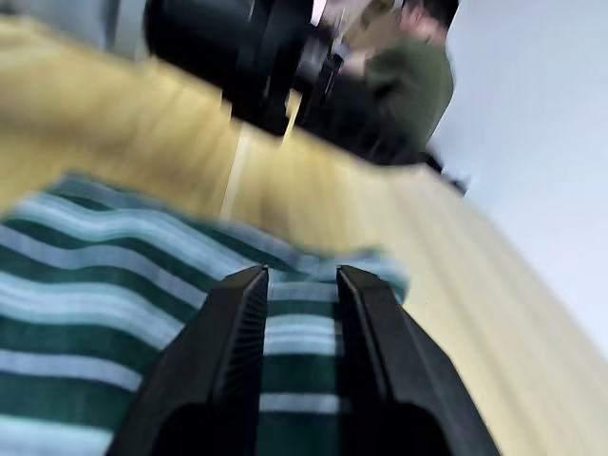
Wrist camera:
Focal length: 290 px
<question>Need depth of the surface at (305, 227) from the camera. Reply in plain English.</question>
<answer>In this image, the depth of the surface at (305, 227) is roughly 0.235 meters.</answer>
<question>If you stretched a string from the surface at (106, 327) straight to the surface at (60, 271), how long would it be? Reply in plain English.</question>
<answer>Between the surface at (106, 327) and the surface at (60, 271), the distance is 0.028 meters.</answer>
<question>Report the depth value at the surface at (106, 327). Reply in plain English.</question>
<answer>The depth at the surface at (106, 327) is 0.100 meters.</answer>
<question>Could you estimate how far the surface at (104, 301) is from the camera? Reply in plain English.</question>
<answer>The surface at (104, 301) sits 0.104 meters from the camera.</answer>
